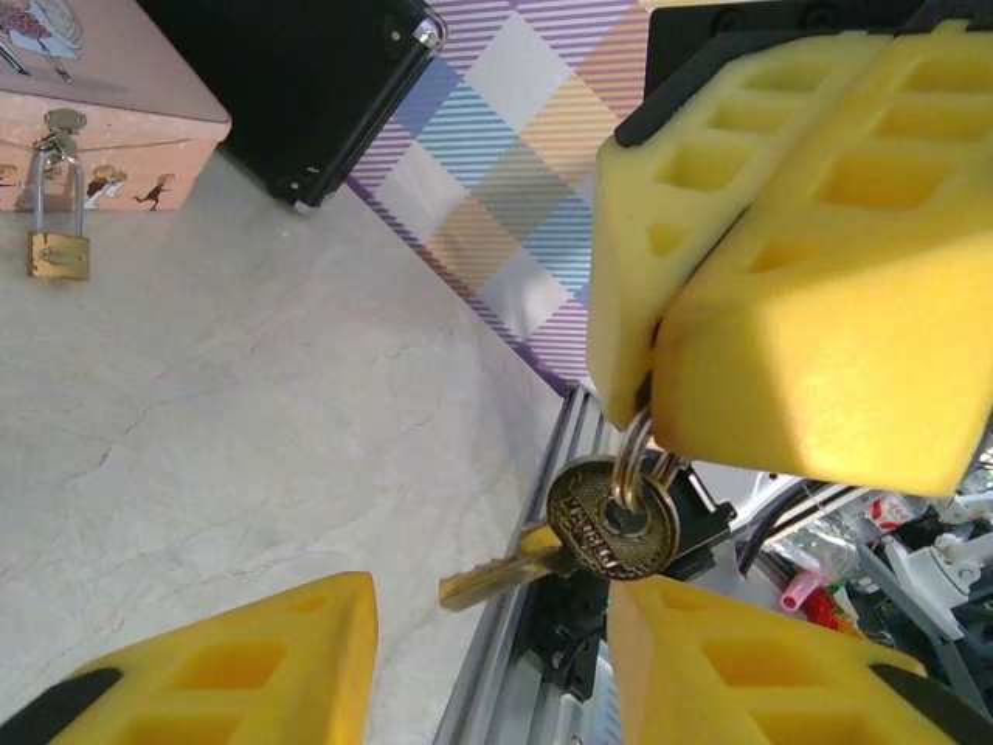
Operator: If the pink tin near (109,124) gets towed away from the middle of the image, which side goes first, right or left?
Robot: left
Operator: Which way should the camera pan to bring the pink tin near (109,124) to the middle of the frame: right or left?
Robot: left
